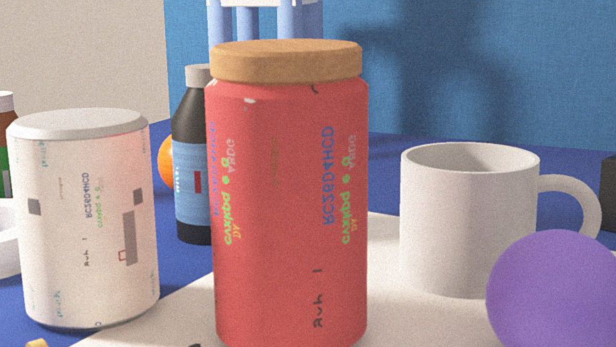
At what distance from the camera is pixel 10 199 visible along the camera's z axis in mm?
583

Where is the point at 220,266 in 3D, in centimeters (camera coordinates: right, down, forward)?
(-4.3, 4.5, 38.2)

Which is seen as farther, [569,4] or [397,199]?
[569,4]

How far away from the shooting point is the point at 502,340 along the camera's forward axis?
364 mm

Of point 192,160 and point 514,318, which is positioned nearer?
point 514,318

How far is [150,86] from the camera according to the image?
2.723m

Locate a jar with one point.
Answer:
(288, 194)

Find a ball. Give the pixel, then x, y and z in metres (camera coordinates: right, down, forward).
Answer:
[558,295], at (0.108, 0.053, 0.339)

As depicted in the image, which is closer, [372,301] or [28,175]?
[28,175]

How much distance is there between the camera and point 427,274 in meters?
0.462

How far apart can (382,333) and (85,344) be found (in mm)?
155

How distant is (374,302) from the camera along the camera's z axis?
17.79 inches

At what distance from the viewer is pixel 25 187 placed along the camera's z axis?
0.403 m

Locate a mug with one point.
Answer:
[472, 212]

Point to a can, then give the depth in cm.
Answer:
(84, 216), 40.1 cm

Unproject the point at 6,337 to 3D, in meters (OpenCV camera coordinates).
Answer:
(-0.160, 0.087, 0.416)

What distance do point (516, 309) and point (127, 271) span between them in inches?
7.95

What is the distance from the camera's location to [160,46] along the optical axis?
2684 millimetres

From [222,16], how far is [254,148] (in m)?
0.418

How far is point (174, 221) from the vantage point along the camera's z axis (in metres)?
0.606

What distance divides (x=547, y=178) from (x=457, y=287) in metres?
0.083
